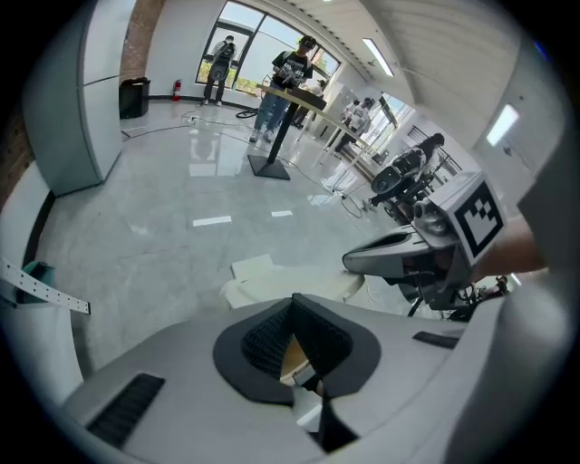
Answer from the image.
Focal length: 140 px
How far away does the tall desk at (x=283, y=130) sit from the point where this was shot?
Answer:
Roughly 103.2 cm.
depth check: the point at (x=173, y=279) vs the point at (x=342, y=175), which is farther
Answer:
That would be the point at (x=342, y=175).
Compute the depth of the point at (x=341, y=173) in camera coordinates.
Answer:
About 230.1 cm from the camera.
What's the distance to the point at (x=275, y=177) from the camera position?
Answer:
Close to 123.7 cm.
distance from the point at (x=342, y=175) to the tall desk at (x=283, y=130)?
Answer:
They're about 157.7 cm apart.
